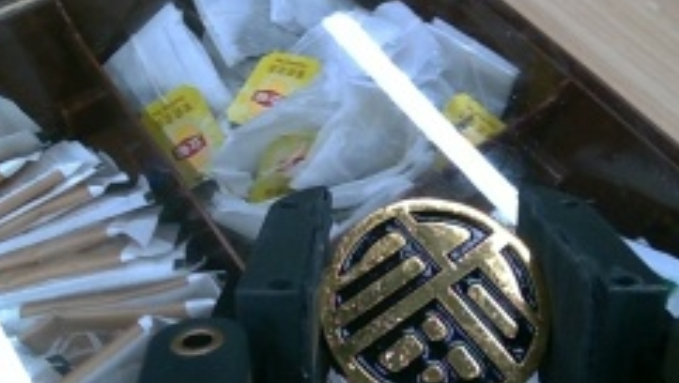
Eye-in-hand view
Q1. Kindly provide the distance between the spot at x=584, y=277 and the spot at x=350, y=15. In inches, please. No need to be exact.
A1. 7 in

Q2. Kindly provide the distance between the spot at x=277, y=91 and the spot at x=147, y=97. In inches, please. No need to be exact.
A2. 2 in

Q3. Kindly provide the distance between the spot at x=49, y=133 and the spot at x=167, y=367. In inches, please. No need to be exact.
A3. 8 in

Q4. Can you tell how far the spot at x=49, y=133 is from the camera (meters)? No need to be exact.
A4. 0.24 m

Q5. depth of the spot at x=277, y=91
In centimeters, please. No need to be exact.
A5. 21 cm

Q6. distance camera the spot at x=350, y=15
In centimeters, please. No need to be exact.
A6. 23 cm

